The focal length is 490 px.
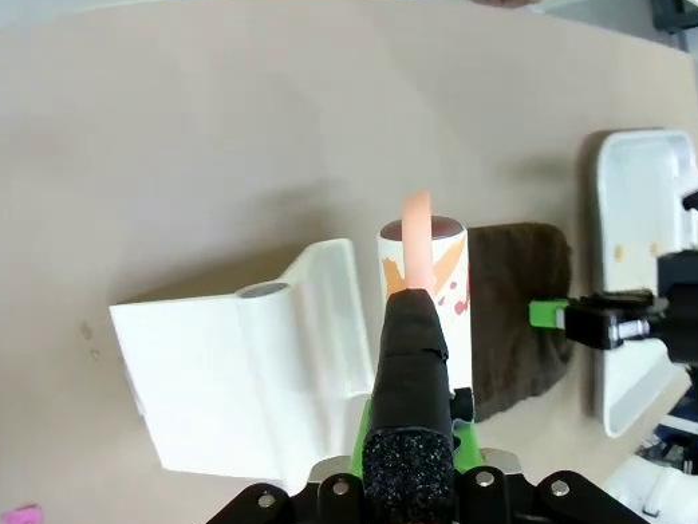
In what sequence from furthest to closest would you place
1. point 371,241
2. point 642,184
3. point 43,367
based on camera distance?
point 642,184 → point 371,241 → point 43,367

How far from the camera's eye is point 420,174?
0.341 metres

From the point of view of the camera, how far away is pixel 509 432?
1.407 ft

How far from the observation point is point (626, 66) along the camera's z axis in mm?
498

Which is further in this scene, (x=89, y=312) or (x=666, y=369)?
(x=666, y=369)

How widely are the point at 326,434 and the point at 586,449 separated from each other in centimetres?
45.5

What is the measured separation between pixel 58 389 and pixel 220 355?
3.96 inches

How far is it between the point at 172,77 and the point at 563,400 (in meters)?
0.473

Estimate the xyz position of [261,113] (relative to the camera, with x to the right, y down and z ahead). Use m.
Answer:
(-0.052, -0.087, 0.274)

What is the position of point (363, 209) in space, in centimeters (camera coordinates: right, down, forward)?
(1.0, -3.4, 31.8)

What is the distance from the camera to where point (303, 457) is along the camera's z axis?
211 mm

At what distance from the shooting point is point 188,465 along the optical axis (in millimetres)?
251

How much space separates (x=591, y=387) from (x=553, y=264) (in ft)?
0.629

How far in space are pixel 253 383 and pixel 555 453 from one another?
412mm

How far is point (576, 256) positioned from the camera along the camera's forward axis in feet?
1.506

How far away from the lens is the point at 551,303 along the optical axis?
0.385 m

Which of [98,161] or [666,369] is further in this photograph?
[666,369]

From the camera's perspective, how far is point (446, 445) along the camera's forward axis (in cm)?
9.3

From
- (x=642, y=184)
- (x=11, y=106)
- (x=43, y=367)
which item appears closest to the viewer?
(x=11, y=106)

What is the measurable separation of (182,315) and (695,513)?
35.26 inches

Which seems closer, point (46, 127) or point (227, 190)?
point (46, 127)

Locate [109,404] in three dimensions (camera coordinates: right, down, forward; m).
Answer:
(-0.135, 0.079, 0.243)

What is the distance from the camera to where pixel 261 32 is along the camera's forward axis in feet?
0.873
